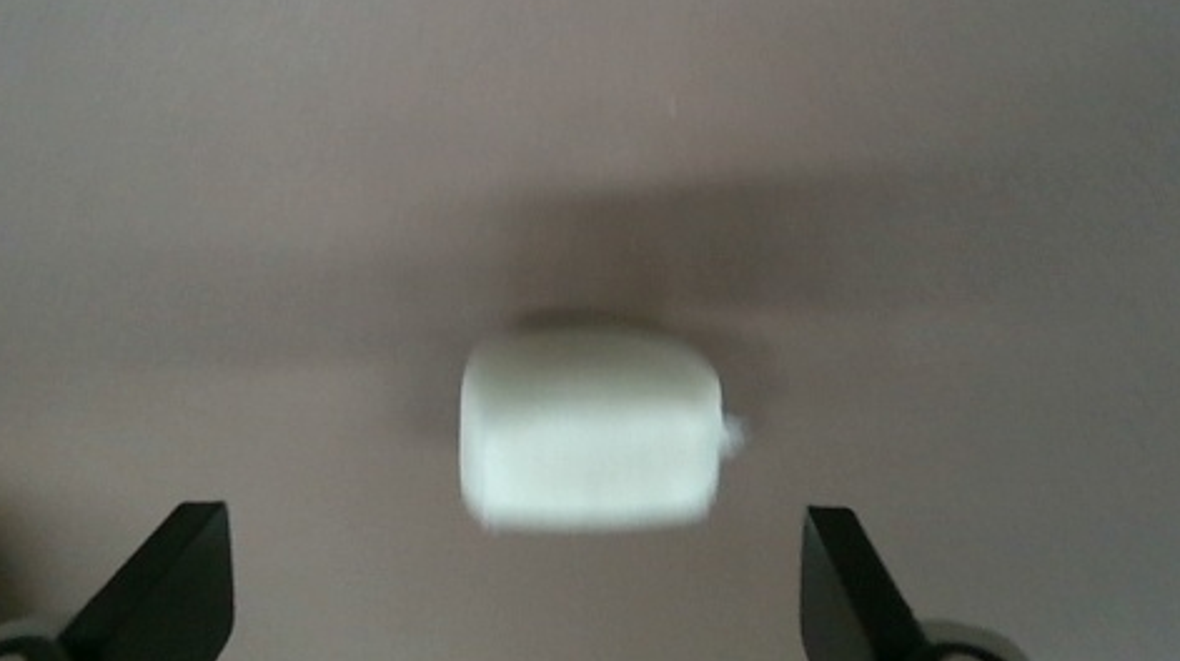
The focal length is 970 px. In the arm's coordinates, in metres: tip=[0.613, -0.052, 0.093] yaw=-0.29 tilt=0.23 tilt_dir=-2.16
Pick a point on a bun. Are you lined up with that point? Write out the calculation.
Bun: pixel (590, 429)
Where the gripper would land: (552, 367)
Gap right in the image ≈ 0.009 m
Gap up in the image ≈ -0.009 m
Image right, in the arm's axes = (cos(yaw), sin(yaw)) = (cos(-0.29), sin(-0.29)) = (0.958, -0.286)
Image up, in the arm's axes = (-sin(yaw), cos(yaw)) = (0.286, 0.958)
Move = gap right × image right + gap up × image up = 0.009 × (0.958, -0.286) + (-0.009) × (0.286, 0.958) = (0.006, -0.011) m
Goal = tip + move = (0.613, -0.052) + (0.006, -0.011) = (0.619, -0.063) m
Length of the move = √(0.006² + (-0.011)²) = 0.013 m
Lined up (within 0.02 m)? 0.013 < 0.02, so yes
